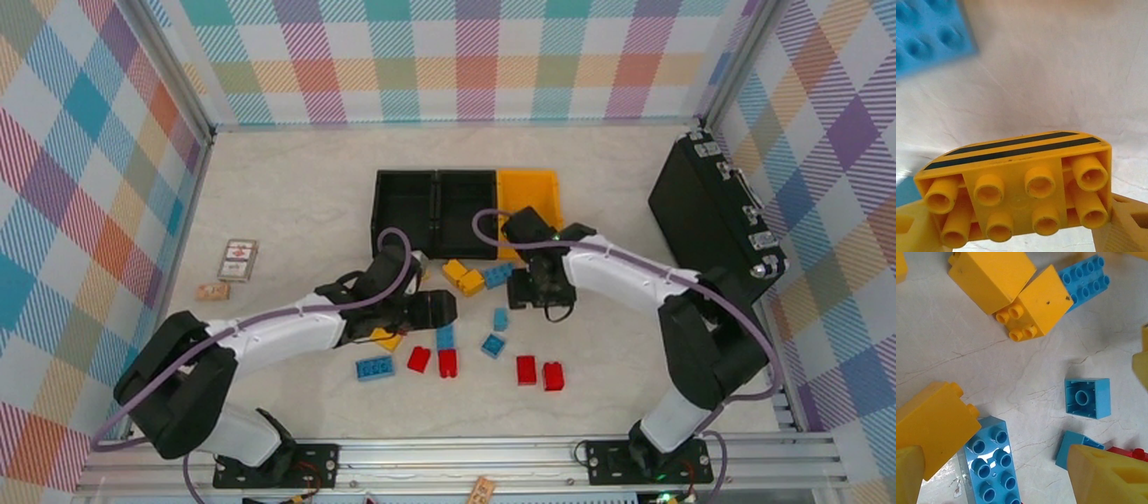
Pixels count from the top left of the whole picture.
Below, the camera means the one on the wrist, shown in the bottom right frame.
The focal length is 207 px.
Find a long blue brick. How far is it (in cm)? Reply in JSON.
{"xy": [991, 461], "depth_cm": 13.1}
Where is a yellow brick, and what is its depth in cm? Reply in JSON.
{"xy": [931, 425], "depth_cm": 10.0}
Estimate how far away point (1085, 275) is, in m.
0.172
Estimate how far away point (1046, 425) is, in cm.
17.9
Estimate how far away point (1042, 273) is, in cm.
13.3
